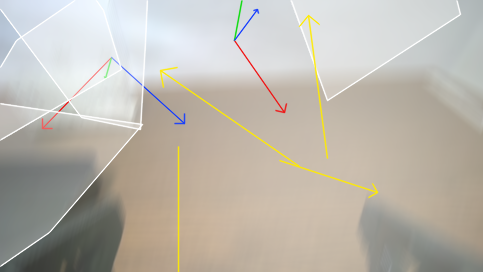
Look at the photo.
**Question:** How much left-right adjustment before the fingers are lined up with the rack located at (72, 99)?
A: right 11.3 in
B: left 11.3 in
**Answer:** B

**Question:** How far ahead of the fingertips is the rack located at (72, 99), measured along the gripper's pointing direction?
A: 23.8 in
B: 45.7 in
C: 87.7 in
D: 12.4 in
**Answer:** D

